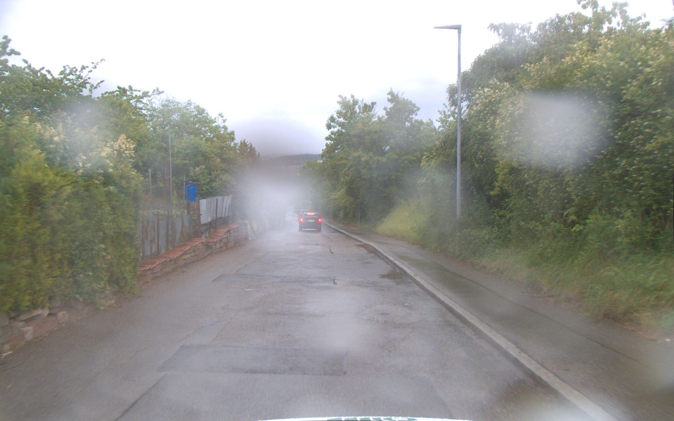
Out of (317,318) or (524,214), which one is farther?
(524,214)

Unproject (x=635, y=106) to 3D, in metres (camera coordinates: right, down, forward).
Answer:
(4.03, -1.32, 7.78)

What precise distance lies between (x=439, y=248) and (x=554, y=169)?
8.07 m

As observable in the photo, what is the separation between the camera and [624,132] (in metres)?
7.96

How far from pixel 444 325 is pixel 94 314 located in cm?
503

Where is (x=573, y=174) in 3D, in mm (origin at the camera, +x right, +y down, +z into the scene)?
(3972, -526, 9750)

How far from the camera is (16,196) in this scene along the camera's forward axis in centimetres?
625

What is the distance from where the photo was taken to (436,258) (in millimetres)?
16084

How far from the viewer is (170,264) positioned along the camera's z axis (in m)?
13.1

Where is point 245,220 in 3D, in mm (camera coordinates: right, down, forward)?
(-4487, 613, 26208)

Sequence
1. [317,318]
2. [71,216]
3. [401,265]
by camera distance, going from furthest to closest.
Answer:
[401,265], [317,318], [71,216]

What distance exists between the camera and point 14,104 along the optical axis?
93.0 feet

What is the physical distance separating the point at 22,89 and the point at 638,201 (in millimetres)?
26449

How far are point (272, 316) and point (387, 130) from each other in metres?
26.1

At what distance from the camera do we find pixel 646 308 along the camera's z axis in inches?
249

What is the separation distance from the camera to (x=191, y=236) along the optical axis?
1675 cm

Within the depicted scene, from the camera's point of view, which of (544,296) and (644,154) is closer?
(644,154)

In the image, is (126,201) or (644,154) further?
(126,201)

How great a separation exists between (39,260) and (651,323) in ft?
23.2

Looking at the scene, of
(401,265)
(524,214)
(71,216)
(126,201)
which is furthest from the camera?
(401,265)

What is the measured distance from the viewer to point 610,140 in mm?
8433

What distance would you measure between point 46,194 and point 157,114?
1260 inches

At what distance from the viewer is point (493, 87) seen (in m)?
14.0
